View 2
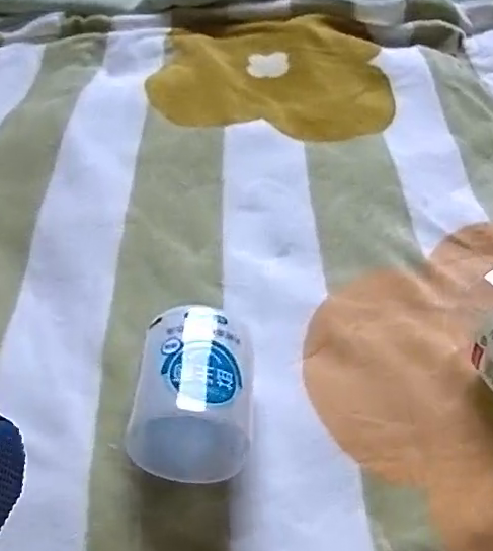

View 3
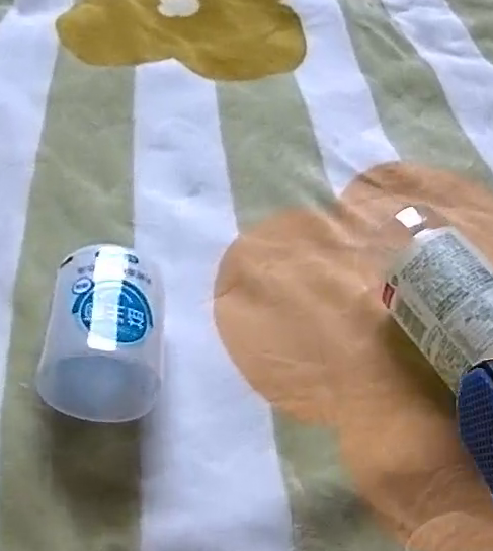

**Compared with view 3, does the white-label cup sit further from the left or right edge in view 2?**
Left

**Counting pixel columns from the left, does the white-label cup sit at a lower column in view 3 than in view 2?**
Yes

